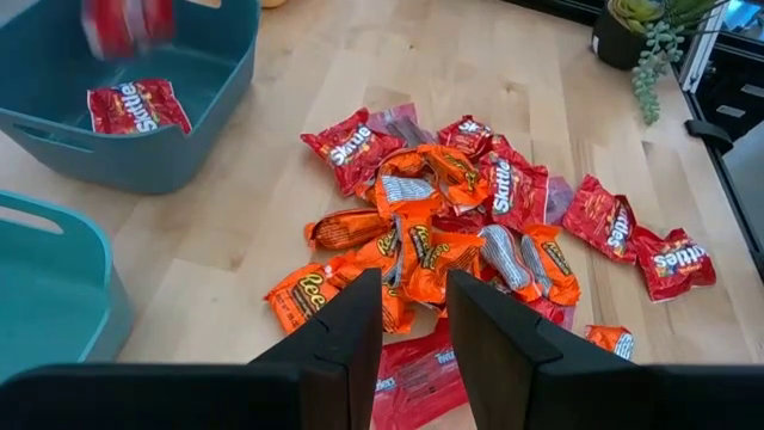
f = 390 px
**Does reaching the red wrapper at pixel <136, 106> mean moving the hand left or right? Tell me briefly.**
Looks like left.

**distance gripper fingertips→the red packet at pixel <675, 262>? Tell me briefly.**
34.0 centimetres.

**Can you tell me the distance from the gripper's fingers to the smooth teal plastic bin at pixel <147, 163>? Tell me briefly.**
That's about 23.8 centimetres.

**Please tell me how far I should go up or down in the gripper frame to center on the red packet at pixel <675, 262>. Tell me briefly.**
It's 9.6 centimetres down in the gripper's frame.

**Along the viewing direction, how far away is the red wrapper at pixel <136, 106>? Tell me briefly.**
Estimated at 33.0 centimetres.

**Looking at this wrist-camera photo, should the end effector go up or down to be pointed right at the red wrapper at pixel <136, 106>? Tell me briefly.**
Nudge it up.

